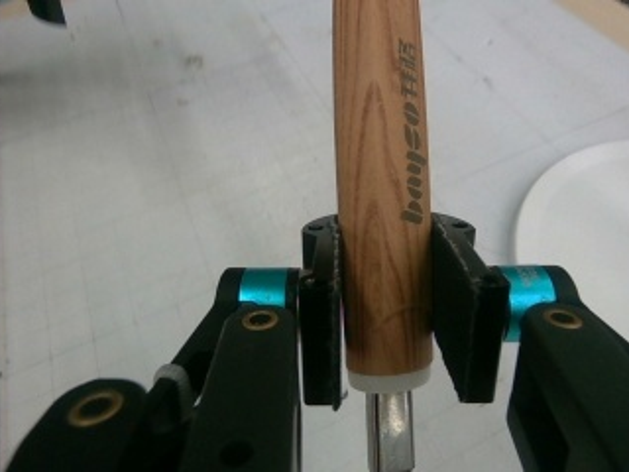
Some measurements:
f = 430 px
the point at (95, 329) depth from viewpoint (millimetres): 250
which farther the point at (496, 138) or the point at (376, 339): point at (496, 138)
distance camera to the point at (346, 71) (millimetres): 93
Distance (the point at (545, 423), the point at (130, 203)) (millimetres): 291
